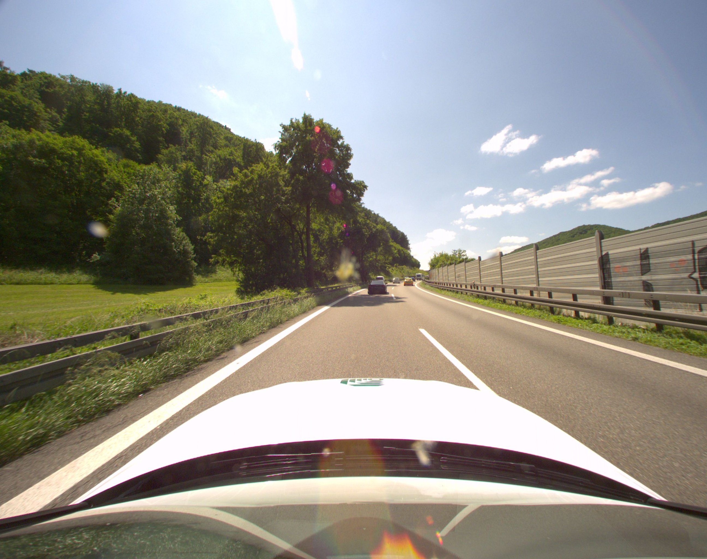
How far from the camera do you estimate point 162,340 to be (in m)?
4.13

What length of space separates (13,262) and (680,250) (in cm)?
6000

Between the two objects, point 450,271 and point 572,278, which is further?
point 450,271

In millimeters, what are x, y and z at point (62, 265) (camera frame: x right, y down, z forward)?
(-41401, -1776, 36950)

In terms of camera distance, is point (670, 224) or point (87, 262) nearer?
point (670, 224)

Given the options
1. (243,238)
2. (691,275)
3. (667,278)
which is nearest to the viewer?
(691,275)

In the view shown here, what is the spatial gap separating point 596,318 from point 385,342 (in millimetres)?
7975

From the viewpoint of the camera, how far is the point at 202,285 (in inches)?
1609

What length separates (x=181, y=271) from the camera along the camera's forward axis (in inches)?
1551

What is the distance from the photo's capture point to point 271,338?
22.7 ft

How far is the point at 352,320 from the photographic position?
9693 mm

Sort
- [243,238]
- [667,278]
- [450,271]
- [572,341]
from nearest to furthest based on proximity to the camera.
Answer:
[572,341] → [667,278] → [243,238] → [450,271]

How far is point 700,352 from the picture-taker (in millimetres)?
5166

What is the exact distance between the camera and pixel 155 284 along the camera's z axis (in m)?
36.0

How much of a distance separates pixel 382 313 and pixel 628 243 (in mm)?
8894

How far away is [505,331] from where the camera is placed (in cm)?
757

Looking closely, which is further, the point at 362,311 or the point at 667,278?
the point at 362,311

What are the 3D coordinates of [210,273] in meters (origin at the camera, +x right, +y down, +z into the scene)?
(-26.88, -0.84, 48.19)

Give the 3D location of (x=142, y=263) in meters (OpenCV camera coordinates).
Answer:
(-28.29, -1.85, 34.63)

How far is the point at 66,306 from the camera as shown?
69.3 feet

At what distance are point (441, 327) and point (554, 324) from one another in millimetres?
3877

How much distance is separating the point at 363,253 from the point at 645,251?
59263mm

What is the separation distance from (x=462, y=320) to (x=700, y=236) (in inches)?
252
